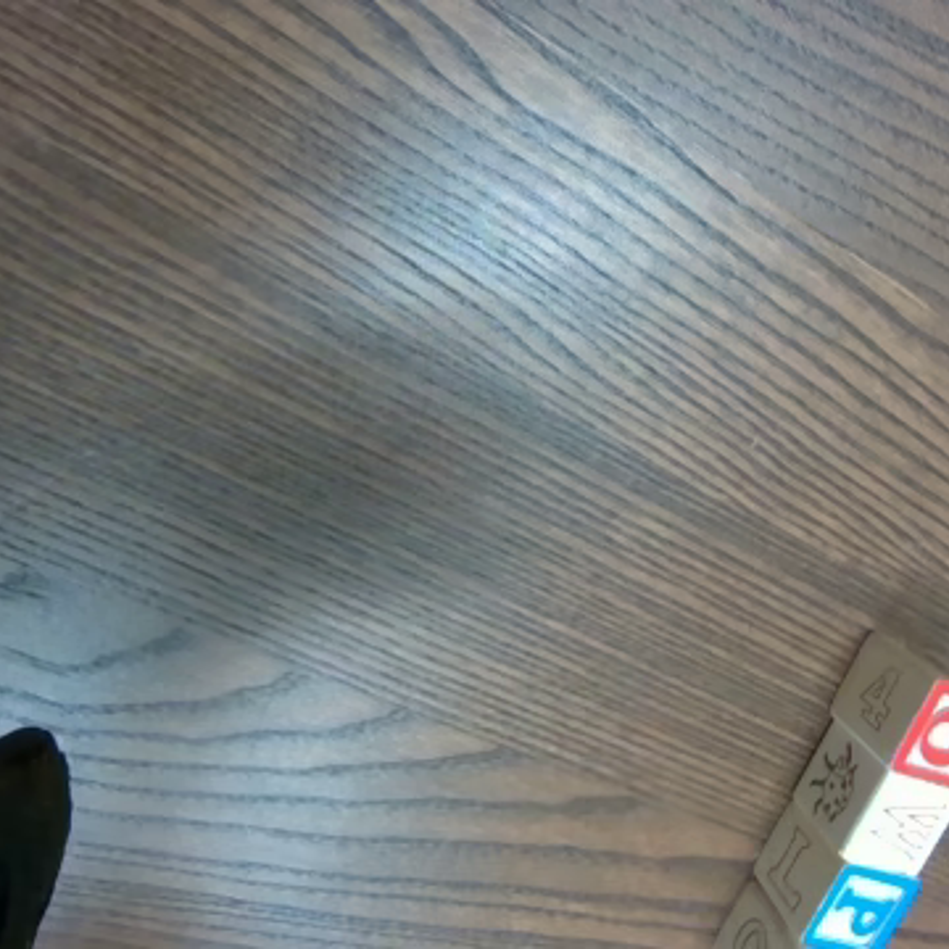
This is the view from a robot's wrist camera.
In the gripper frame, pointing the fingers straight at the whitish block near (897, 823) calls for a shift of 11.4 cm to the right and 12.5 cm down.
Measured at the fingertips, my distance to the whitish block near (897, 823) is 19.9 cm.
